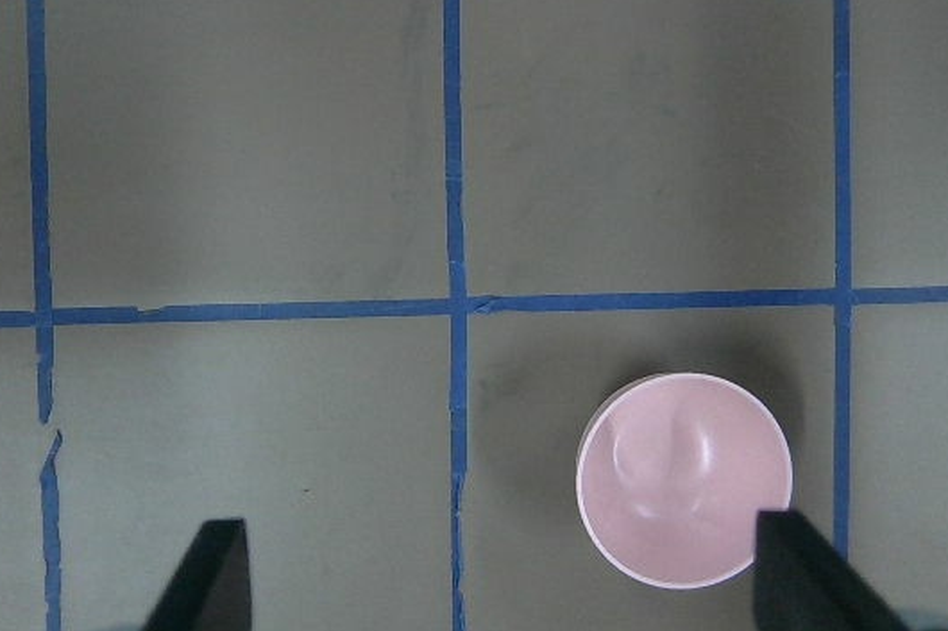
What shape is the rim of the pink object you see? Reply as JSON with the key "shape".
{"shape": "circle"}
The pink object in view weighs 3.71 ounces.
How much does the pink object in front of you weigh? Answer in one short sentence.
The pink object weighs 3.71 ounces.
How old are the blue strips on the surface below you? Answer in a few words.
Can't tell from the photo.
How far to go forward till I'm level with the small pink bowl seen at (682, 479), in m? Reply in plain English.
Ignoring sideways offset, the small pink bowl seen at (682, 479) is ahead of the fingertips along the tool axis by 0.331 metres.
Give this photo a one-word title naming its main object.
Bowl
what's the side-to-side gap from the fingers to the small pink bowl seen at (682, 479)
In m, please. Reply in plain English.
The off-center distance of the small pink bowl seen at (682, 479) from the gripper centerline is 0.135 metres to the right.
